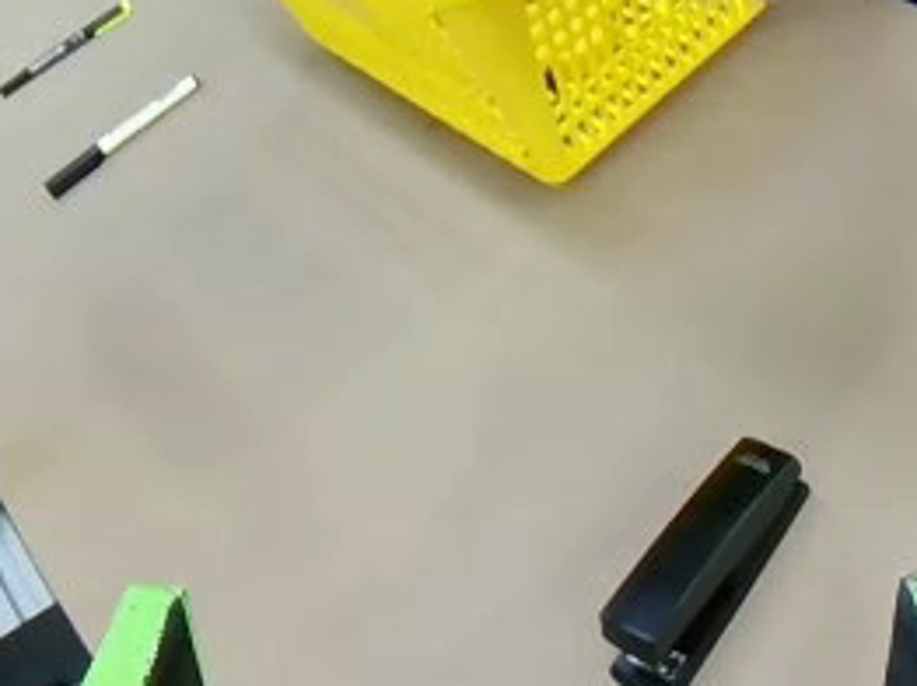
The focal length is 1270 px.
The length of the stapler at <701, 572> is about 120 mm.
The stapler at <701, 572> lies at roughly 500 mm from the camera.
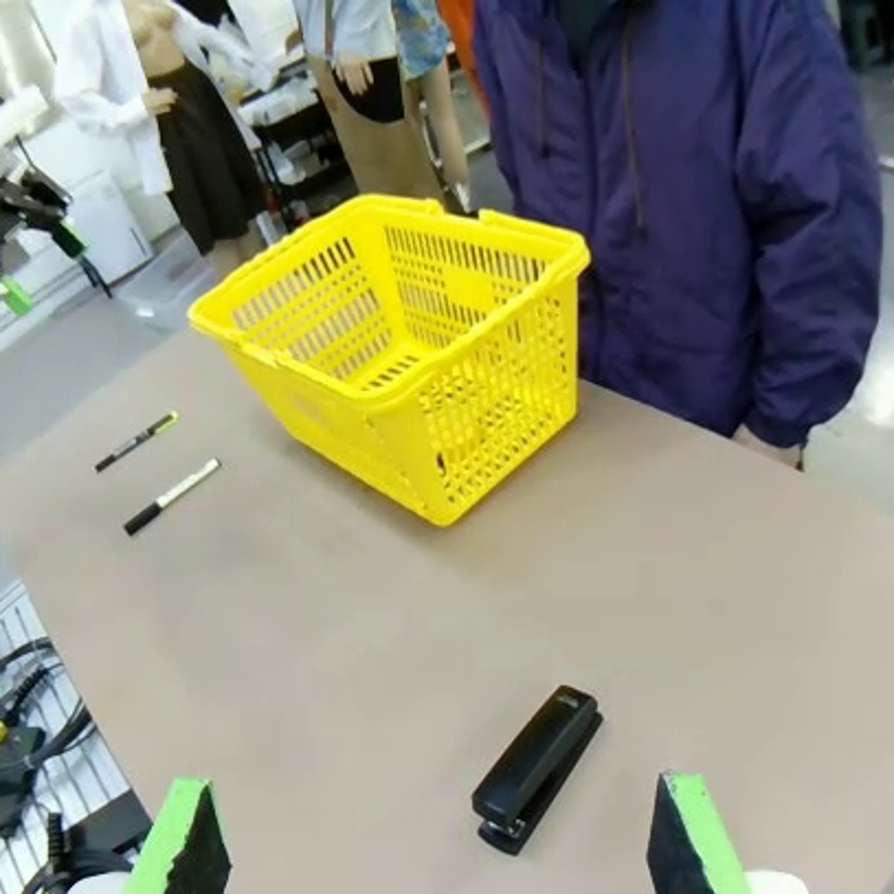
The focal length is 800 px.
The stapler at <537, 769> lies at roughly 503 mm from the camera.
